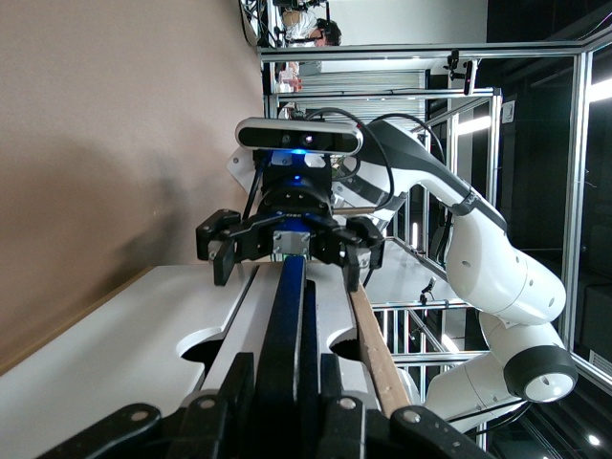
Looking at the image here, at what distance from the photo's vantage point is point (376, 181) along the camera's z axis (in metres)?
0.481

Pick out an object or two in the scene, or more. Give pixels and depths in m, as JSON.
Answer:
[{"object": "black bar", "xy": [286, 334], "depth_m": 0.159}]

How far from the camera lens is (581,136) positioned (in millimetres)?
1385

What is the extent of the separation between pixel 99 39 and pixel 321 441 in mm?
354

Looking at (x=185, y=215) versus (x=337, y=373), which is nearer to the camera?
(x=337, y=373)

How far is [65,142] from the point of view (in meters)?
0.259

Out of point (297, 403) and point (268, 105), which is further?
point (268, 105)

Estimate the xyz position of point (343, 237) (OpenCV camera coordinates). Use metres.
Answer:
(0.028, 0.003, 0.300)

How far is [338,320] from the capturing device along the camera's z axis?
0.235 meters

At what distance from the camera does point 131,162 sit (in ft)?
1.165

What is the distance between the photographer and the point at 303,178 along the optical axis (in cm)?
34.6

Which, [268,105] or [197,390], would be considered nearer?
[197,390]

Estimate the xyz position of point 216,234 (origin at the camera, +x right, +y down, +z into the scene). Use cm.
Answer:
(-7.8, 0.1, 31.5)

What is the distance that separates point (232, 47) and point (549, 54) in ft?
3.818

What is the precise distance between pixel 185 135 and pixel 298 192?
0.878 feet

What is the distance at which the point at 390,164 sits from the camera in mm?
482

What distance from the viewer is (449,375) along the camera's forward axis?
689mm

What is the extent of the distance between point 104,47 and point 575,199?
5.265 feet
